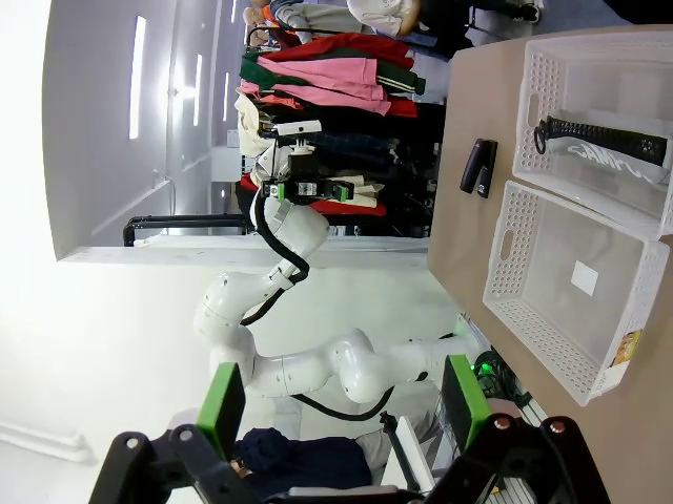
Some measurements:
What's the camera depth reading for pixel (x=84, y=147)?
Answer: Estimated at 2.03 m.
Does the black stapler near (x=478, y=166) lie beyond 1 m of the camera? True or false?
Answer: False
Which of pixel (x=103, y=42) and pixel (x=624, y=248) is the camera farther from?
Answer: Pixel (x=103, y=42) sits farther back.
At what distance from the camera does pixel (x=357, y=245) appear?
Answer: It's about 2.42 m away.
